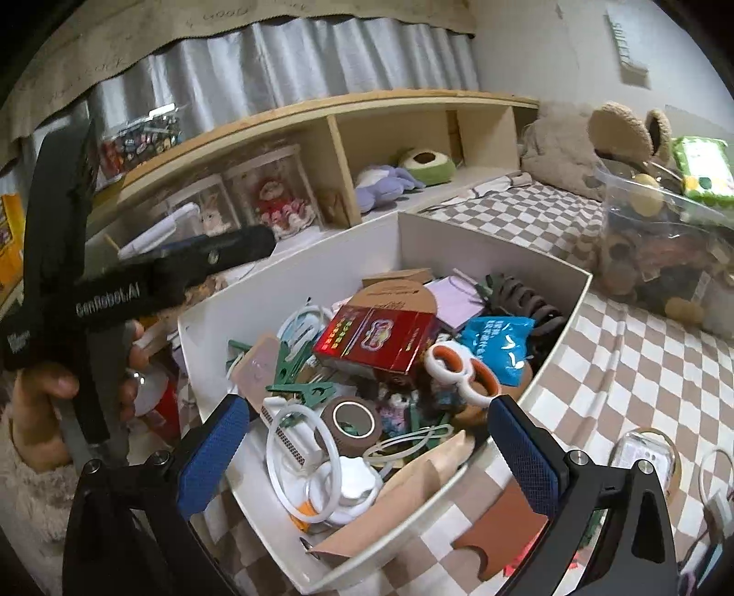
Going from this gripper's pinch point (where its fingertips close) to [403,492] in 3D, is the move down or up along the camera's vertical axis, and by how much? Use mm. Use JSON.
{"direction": "down", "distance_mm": 62}

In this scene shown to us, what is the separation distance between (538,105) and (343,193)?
967 mm

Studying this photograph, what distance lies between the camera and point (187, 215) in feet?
1.015

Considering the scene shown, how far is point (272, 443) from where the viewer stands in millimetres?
191

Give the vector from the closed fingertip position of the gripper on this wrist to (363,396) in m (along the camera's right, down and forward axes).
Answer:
(-0.006, 0.026, 0.084)

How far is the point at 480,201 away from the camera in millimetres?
656

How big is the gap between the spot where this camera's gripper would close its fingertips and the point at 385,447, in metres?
0.071

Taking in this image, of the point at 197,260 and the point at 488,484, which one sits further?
the point at 488,484

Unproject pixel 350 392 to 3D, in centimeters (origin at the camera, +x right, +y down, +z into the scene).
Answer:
(-1.4, 5.8, 20.8)

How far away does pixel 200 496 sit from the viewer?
0.064m

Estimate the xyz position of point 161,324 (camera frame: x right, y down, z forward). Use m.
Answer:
(-0.388, 0.016, 0.426)

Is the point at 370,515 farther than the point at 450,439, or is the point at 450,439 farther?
the point at 450,439

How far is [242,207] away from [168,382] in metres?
0.367

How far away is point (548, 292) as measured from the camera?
24.4 cm

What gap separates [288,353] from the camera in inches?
9.45

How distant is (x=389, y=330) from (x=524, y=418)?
0.136 meters

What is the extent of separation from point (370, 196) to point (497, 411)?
0.610 metres

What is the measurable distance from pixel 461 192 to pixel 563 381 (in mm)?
599

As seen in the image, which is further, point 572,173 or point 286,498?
point 572,173

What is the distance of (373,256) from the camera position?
37.3 cm

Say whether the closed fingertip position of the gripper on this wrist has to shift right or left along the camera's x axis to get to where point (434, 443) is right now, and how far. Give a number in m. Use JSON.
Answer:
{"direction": "right", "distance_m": 0.043}

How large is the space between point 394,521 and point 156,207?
1.880 ft

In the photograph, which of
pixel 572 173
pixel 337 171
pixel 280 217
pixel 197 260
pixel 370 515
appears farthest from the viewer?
pixel 572 173

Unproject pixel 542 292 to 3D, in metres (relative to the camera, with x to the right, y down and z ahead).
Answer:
(0.175, -0.024, 0.249)

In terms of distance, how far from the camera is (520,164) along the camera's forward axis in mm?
796

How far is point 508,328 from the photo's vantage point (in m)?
0.220

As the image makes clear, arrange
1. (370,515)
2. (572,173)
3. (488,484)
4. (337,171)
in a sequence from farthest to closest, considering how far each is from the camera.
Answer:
1. (572,173)
2. (337,171)
3. (488,484)
4. (370,515)
